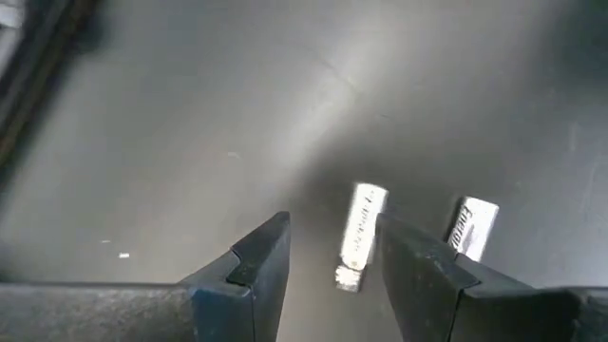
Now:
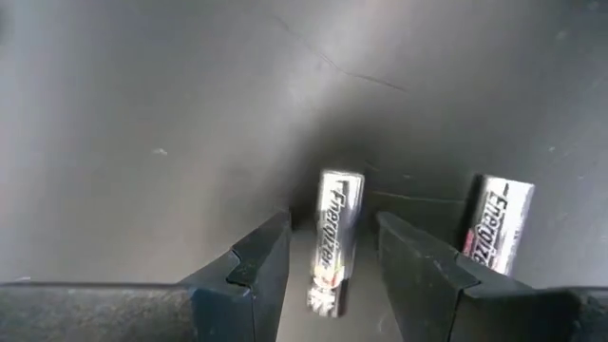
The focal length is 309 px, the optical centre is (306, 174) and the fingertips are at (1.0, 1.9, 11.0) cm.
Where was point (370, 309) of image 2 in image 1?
[381, 291]
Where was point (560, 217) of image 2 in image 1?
[518, 235]
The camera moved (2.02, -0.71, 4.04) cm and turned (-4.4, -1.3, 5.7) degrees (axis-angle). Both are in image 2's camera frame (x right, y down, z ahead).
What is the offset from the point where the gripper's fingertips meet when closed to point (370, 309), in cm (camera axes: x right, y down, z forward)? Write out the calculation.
Match in image 1: (381, 291)
Lens distortion: small
Without the rotation = (381, 291) rotated by (4.4, 1.3, -5.7) degrees = (396, 257)
Parallax in y = 257 - 309 = -52 px
Pixels from centre = 257 - 174 = 83 px
Depth = (focal length * move down - pixels from centre * move ahead) / parallax = (309 * (-0.71) - 83 * 4.04) / (-52) = (-219.39 - 335.32) / (-52) = -554.71 / (-52) = 10.7 cm
Right of the camera = (x - centre x) * depth / focal length = (370 - 306) * 10.7 / 309 = 2.2 cm
Down from the camera = (y - centre y) * depth / focal length = (309 - 174) * 10.7 / 309 = 4.7 cm
Offset = (right, down, depth) - fingertips = (2.2, 4.7, 10.7) - (1.0, 1.9, 11.0) = (1.2, 2.8, -0.3) cm
Between the fingers? no
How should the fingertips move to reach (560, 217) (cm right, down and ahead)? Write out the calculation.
Match in image 1: (518, 235)
Lens distortion: small
Without the rotation = (518, 235) rotated by (4.4, 1.3, -5.7) degrees = (530, 190)
Parallax in x = 530 - 560 = -30 px
Pixels from centre = 530 - 306 = 224 px
Depth = (focal length * move right - pixels from centre * move ahead) / parallax = (309 * 2.02 - 224 * 4.04) / (-30) = (624.18 - 904.96) / (-30) = -280.78 / (-30) = 9.4 cm
Right of the camera = (x - centre x) * depth / focal length = (560 - 306) * 9.4 / 309 = 7.7 cm
Down from the camera = (y - centre y) * depth / focal length = (217 - 174) * 9.4 / 309 = 1.3 cm
Offset = (right, down, depth) - fingertips = (7.7, 1.3, 9.4) - (1.0, 1.9, 11.0) = (6.7, -0.6, -1.6) cm
Between the fingers? no
